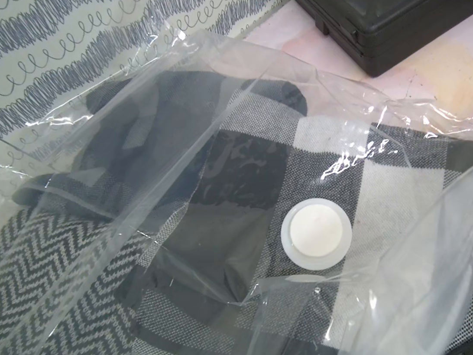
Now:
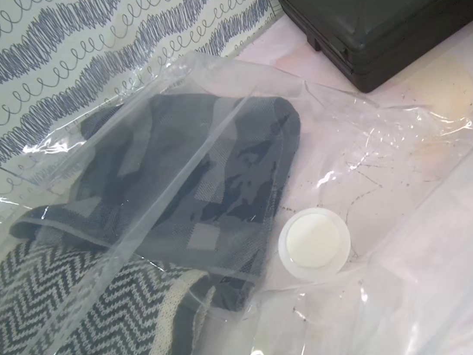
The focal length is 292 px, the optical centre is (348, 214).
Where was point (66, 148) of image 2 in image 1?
[70, 121]
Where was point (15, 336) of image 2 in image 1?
[15, 299]
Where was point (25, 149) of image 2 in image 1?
[28, 122]
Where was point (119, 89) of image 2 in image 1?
[124, 66]
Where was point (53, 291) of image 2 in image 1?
[54, 257]
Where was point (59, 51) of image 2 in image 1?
[66, 23]
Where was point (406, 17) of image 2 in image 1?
[416, 2]
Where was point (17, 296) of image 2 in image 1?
[17, 261]
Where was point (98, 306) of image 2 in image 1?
[105, 274]
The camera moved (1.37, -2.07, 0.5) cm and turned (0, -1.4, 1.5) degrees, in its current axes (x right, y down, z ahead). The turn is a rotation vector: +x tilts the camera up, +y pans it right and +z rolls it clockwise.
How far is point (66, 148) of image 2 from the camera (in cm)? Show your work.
Same point in image 1: (70, 121)
Lens distortion: small, but non-square pixels can throw off triangulation
Estimated depth ≈ 38.6 cm
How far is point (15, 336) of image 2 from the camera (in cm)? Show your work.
Same point in image 1: (15, 299)
Lens distortion: small, but non-square pixels can throw off triangulation
Estimated depth ≈ 25.9 cm
